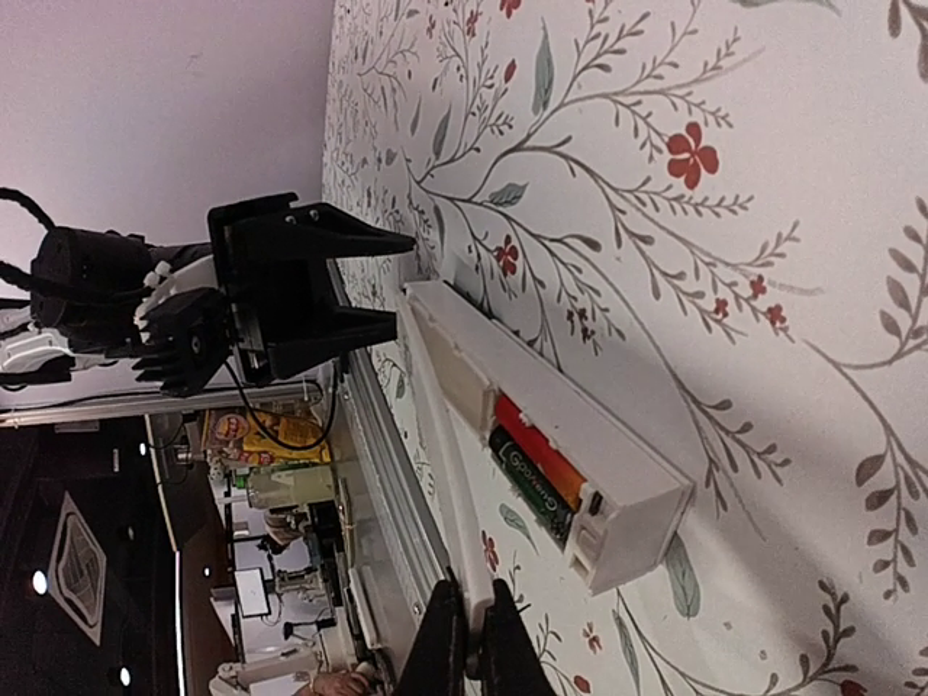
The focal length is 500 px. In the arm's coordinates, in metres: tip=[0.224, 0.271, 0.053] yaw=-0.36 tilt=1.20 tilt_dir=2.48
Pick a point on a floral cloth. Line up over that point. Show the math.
Floral cloth: at (674, 187)
Spot straight below the gripper: (575, 567)
Gap right in the image ≈ 0.003 m
Gap up in the image ≈ 0.083 m
Image right, in the arm's axes = (cos(yaw), sin(yaw)) = (cos(-0.36), sin(-0.36)) = (0.936, -0.352)
Image up, in the arm's axes = (-sin(yaw), cos(yaw)) = (0.352, 0.936)
Move = gap right · image right + gap up · image up = 0.003 · (0.936, -0.352) + 0.083 · (0.352, 0.936) = (0.032, 0.077) m
Goal = tip + move = (0.224, 0.271) + (0.032, 0.077) = (0.256, 0.348) m
Length of the move = √(0.032² + 0.077²) = 0.083 m
Lined up already (within 0.02 m)? 0.083 ≥ 0.02, so no
